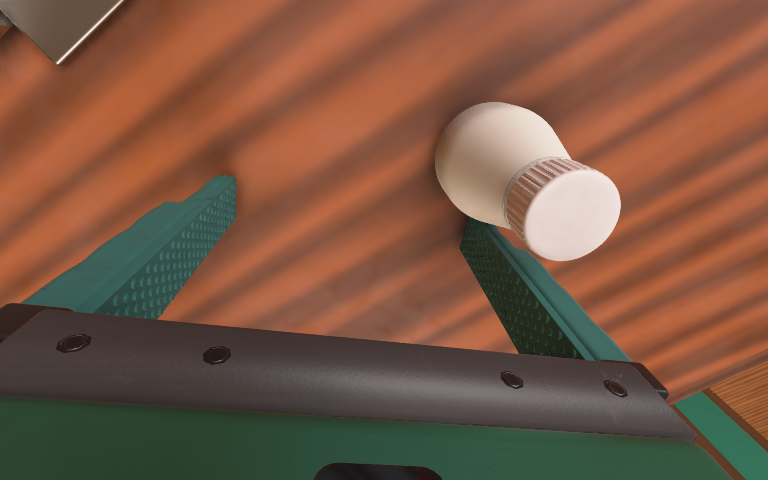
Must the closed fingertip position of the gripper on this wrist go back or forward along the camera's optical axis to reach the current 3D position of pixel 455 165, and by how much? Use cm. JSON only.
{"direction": "back", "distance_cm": 4.3}

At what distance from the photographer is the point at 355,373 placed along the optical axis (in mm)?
70

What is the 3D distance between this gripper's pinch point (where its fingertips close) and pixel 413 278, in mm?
56

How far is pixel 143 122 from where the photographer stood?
0.180 m

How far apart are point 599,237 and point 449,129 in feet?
0.291

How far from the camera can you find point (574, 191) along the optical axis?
0.114 meters

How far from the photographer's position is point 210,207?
157 millimetres

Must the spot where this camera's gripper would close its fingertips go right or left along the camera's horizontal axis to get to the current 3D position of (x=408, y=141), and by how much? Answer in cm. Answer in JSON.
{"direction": "right", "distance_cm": 2.9}

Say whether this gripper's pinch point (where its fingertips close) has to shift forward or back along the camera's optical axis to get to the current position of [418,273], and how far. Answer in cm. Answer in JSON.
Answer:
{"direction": "forward", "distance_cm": 2.1}

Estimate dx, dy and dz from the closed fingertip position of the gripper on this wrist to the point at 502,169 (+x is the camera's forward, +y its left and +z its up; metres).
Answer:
(-0.070, -0.061, 0.012)

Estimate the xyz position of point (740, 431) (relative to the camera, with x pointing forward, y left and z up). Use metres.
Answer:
(0.659, -0.640, -0.344)

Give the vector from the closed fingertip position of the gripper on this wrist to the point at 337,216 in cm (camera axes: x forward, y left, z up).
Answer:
(0.1, 1.0, -0.1)

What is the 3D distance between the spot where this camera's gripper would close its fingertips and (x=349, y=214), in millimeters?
3

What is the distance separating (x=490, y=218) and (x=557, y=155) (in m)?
0.035

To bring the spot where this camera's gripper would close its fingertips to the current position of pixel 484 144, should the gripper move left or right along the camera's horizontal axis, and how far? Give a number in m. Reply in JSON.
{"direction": "right", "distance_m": 0.057}

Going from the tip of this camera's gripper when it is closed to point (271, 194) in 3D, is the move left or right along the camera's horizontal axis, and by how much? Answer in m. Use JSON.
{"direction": "left", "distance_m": 0.045}

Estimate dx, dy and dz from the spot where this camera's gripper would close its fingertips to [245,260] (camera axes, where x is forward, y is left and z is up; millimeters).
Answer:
(9, 65, -26)

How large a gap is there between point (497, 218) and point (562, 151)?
3.4cm

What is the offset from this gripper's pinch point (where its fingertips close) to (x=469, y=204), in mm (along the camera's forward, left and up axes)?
(-44, -54, 2)

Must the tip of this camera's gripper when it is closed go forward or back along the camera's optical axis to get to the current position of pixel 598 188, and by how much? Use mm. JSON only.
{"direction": "back", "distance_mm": 93}
